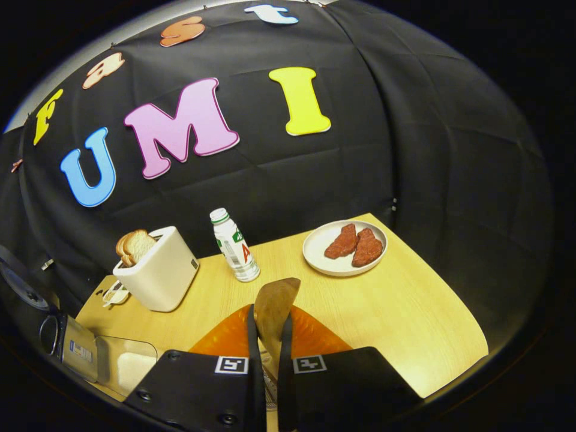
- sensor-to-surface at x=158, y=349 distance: 244 millimetres
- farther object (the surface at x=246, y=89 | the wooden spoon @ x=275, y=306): the surface at x=246, y=89
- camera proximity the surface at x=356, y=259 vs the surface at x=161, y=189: the surface at x=356, y=259
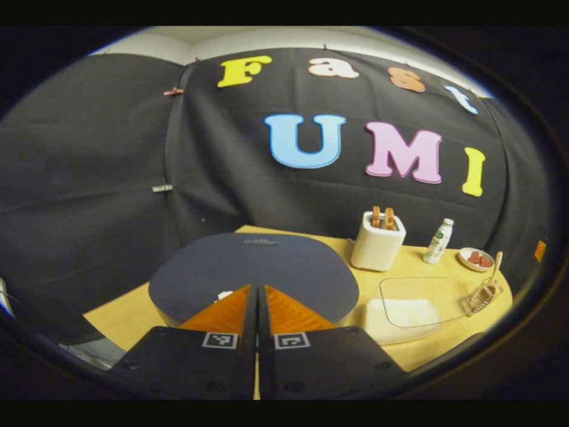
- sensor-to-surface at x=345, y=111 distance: 664 millimetres
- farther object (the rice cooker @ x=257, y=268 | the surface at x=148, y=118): the surface at x=148, y=118
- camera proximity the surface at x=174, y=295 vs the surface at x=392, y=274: the surface at x=174, y=295
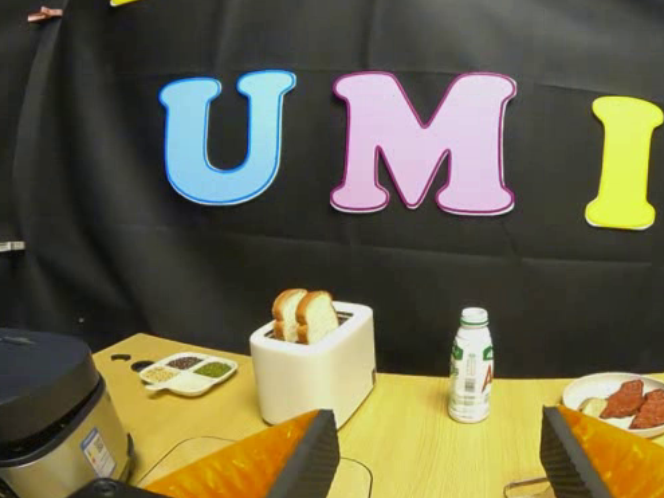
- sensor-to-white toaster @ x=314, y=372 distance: 553 millimetres
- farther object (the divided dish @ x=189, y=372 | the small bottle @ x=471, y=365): the divided dish
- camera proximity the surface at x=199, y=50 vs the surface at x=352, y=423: the surface at x=352, y=423
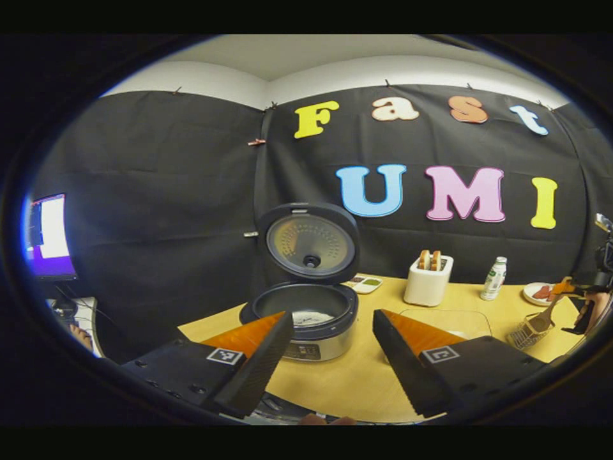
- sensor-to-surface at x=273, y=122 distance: 1073 millimetres
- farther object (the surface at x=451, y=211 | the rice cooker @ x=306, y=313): the surface at x=451, y=211
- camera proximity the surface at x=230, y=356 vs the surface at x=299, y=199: the surface at x=230, y=356
